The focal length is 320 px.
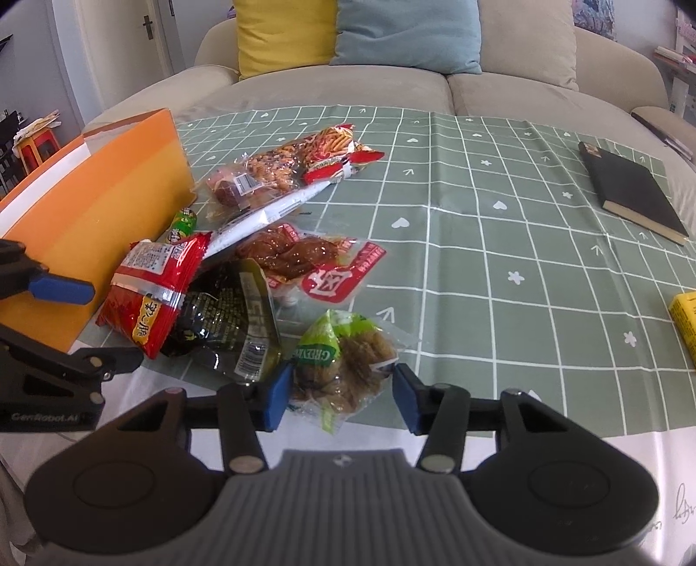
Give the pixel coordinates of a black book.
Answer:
(631, 192)

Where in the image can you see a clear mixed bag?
(252, 174)

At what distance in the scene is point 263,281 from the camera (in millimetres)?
184

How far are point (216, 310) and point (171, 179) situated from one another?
0.195 m

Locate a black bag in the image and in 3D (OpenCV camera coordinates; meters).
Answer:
(222, 314), at (-0.075, 0.013, 0.193)

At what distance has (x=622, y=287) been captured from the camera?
0.202 metres

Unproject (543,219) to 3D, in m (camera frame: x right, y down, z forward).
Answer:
(0.192, -0.071, 0.266)

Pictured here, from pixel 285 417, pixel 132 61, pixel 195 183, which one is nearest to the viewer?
pixel 285 417

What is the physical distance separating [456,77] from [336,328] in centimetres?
83.0

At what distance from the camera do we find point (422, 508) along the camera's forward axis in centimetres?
4.4

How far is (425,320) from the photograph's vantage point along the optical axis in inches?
8.05

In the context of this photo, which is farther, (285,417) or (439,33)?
(439,33)

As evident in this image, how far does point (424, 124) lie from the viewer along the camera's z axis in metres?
0.447

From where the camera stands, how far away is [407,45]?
2.310 feet

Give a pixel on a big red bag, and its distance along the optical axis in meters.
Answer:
[148, 305], 0.177 meters

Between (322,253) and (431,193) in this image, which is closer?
(322,253)

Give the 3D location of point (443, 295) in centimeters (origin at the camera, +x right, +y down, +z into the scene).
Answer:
(6.9, 0.1, 21.7)

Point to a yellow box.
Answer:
(685,322)

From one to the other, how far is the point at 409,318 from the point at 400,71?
0.766 meters

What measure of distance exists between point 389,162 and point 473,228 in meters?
0.146

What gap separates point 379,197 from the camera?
304 millimetres

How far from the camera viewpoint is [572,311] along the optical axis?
7.67 inches

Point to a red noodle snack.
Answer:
(335, 144)
